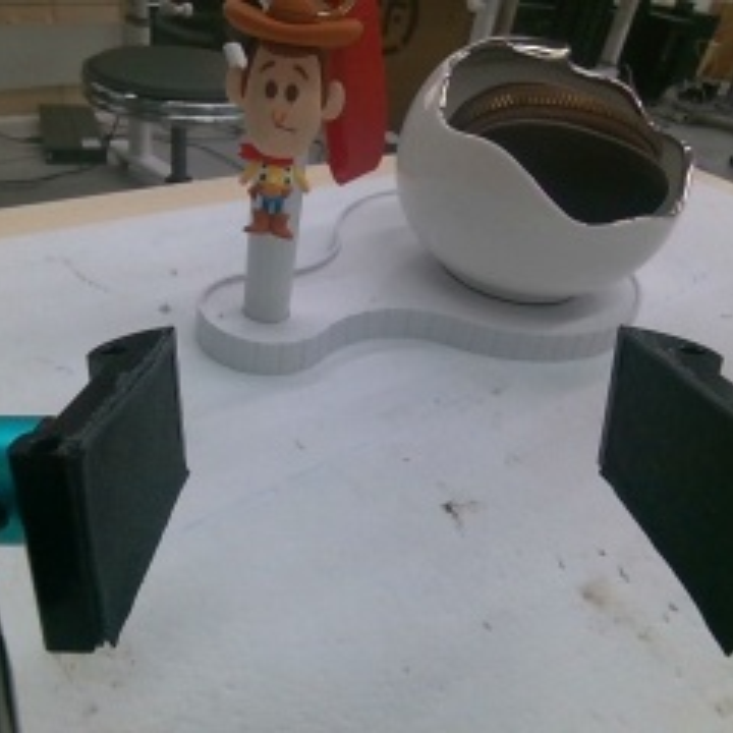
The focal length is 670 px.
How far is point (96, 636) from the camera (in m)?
0.076
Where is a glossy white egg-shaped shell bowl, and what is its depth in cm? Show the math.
Pixel: (532, 251)
Edge pixels: (433, 73), (630, 269)
Size in the image = sqrt((630 - 433)**2 + (269 - 73)**2) = 278 px
Real size ~ 12.4 cm
Depth = focal length * real size / size in the image = 670 * 12.4 / 278 = 29.9 cm
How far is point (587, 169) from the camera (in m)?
0.340
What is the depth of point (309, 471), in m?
0.230
